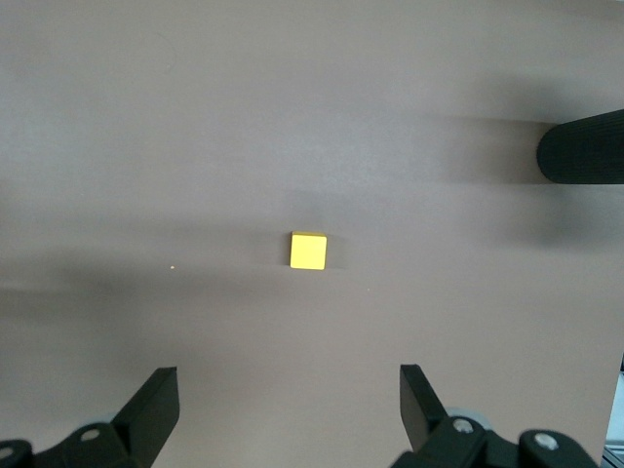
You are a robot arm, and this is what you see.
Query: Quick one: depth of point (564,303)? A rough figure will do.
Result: 64cm
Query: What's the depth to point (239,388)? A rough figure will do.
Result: 62cm
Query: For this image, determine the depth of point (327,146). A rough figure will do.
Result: 58cm
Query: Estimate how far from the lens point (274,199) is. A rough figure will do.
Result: 58cm
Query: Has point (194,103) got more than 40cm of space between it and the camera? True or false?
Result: true
